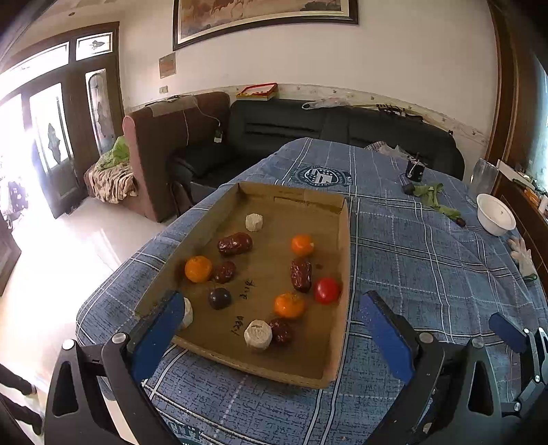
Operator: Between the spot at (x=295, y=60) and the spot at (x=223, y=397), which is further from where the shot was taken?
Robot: the spot at (x=295, y=60)
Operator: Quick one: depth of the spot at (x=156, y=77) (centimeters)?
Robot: 187 cm
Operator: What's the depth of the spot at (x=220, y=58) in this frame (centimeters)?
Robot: 151 cm
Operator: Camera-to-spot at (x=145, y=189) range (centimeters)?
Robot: 134 cm
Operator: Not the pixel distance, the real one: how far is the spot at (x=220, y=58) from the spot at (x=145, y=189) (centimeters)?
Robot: 139 cm
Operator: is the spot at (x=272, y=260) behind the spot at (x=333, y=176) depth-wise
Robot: no
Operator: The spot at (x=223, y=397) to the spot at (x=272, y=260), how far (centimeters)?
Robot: 18 cm
